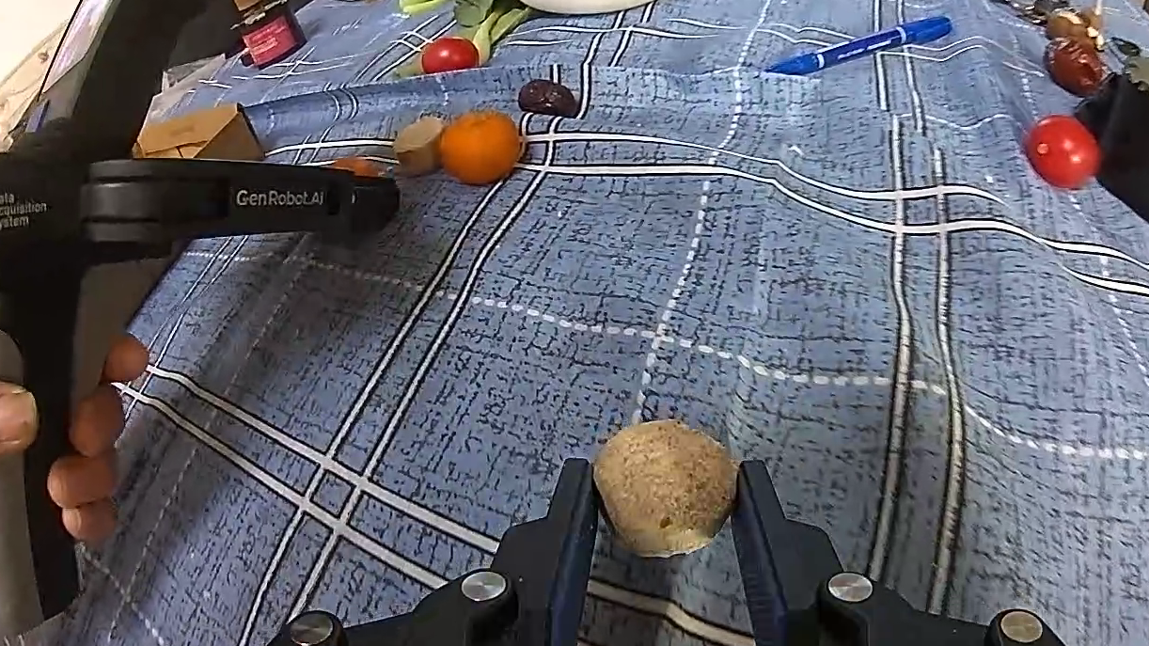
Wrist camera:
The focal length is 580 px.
The z-distance from the camera to the tan round cake is 0.106 m.
Side to side, the width of the tan round cake is about 0.028 m.
